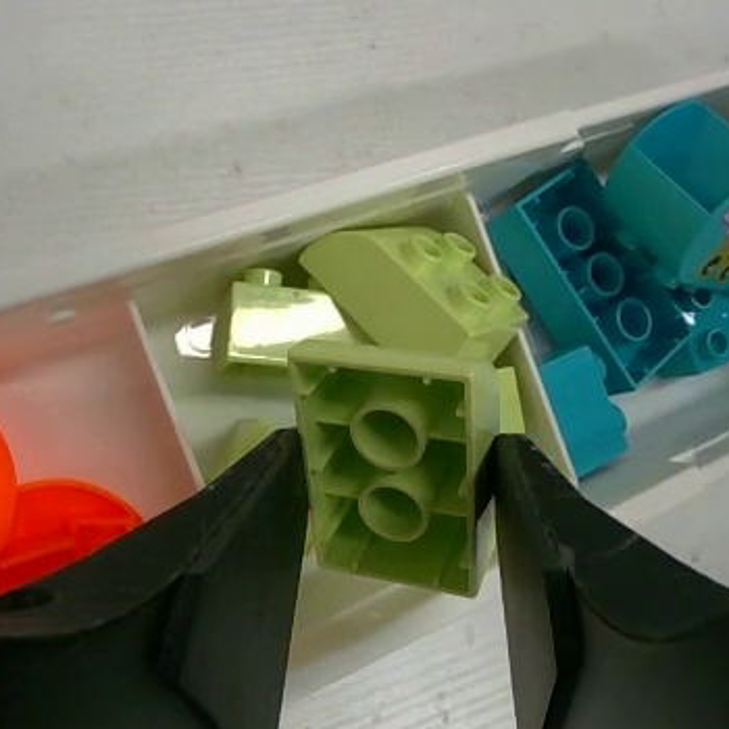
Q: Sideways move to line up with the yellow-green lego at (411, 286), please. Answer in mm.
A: 2 millimeters to the left
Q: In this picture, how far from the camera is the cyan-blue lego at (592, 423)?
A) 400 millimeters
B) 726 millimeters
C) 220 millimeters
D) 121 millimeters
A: C) 220 millimeters
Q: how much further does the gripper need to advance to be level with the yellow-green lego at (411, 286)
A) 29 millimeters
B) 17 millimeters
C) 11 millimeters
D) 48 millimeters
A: D) 48 millimeters
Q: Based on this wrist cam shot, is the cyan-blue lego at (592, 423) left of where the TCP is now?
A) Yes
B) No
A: B) No
